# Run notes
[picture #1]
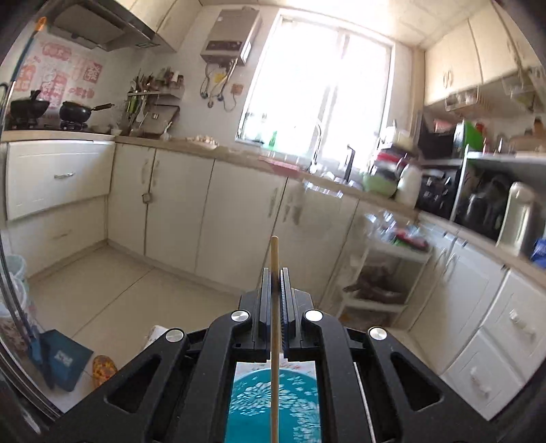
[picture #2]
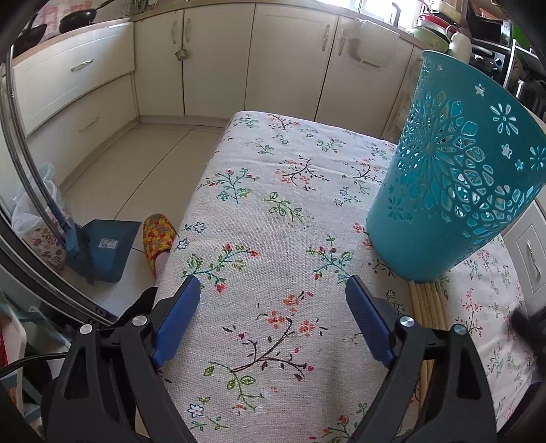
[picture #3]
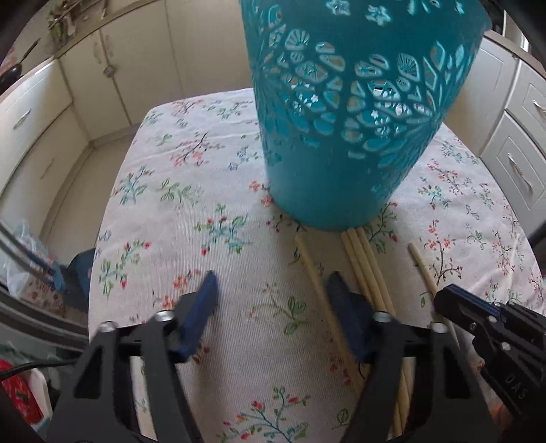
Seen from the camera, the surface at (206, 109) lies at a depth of two hundred forty millimetres.
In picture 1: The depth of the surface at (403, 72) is one thousand one hundred seventy-eight millimetres.
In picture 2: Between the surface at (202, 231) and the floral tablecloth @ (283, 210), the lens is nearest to the surface at (202, 231).
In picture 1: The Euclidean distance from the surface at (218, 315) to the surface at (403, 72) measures two thousand two hundred sixty-seven millimetres.
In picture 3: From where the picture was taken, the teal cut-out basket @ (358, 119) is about sixty-five millimetres away.
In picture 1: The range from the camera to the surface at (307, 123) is one thousand four hundred twenty-two millimetres.
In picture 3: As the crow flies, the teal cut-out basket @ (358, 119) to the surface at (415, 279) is one hundred twenty millimetres.
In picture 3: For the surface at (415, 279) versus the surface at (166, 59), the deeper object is the surface at (166, 59).
